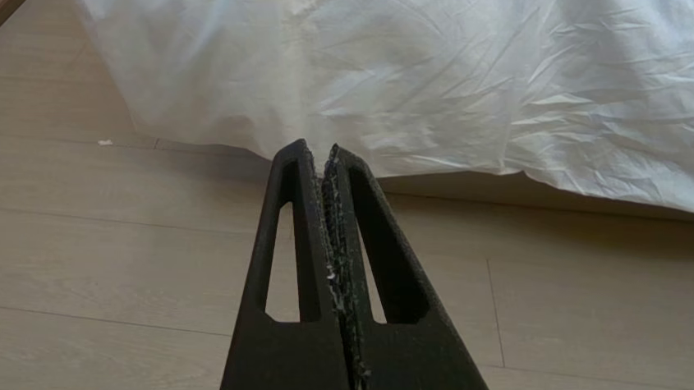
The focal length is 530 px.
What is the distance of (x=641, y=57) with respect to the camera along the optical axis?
630mm

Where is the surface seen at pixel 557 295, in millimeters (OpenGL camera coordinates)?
(335, -161, -904)

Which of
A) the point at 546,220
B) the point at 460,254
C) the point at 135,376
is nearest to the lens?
the point at 135,376

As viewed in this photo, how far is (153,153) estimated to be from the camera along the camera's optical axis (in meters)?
1.047

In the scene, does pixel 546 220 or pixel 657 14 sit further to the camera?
pixel 546 220

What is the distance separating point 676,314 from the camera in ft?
2.955

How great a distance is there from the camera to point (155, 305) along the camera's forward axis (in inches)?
31.94

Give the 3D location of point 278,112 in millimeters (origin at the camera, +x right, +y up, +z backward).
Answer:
(-96, 112, -716)

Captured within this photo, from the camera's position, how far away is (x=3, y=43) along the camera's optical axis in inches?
49.99

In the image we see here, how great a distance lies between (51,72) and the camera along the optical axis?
47.50 inches

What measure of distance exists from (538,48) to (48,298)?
793mm

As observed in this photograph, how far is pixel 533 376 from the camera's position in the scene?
80.3cm

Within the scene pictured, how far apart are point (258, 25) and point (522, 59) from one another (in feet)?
1.059

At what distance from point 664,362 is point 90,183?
1.005 meters

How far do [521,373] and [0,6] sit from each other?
150.0cm

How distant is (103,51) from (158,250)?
347 mm

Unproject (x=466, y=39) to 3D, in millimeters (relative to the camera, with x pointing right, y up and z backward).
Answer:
(138, 184, -645)

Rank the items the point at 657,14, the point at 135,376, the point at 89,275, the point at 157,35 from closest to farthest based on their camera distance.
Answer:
1. the point at 657,14
2. the point at 157,35
3. the point at 135,376
4. the point at 89,275

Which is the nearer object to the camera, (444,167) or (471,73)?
(471,73)

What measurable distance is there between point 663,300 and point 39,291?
1008 mm

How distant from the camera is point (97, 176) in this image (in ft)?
3.245

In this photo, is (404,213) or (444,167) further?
(404,213)

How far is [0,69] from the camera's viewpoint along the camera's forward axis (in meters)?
1.194
